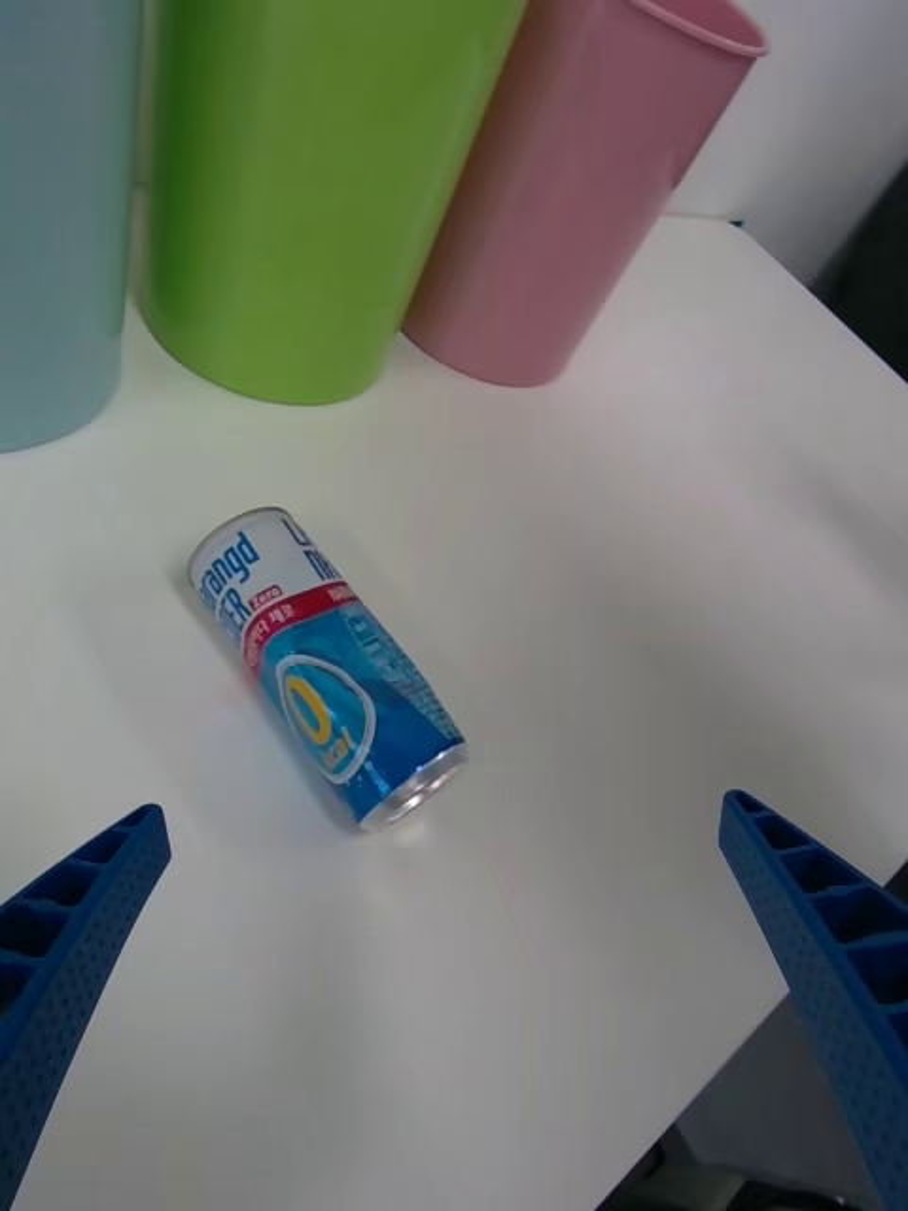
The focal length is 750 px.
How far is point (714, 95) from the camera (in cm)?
37.9
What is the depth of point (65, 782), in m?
0.268
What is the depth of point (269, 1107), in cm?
23.8
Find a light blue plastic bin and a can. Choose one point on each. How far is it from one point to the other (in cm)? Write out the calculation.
Light blue plastic bin: pixel (67, 89), depth ≈ 24.1 cm
Can: pixel (360, 708), depth ≈ 27.6 cm
Difference across the image ≈ 22.7 cm
Depth difference = 27.6 − 24.1 = 3.5 cm
Straight-line distance = √(difference across the image² + depth difference²) = √(22.7² + 3.5²) = 23.0 cm
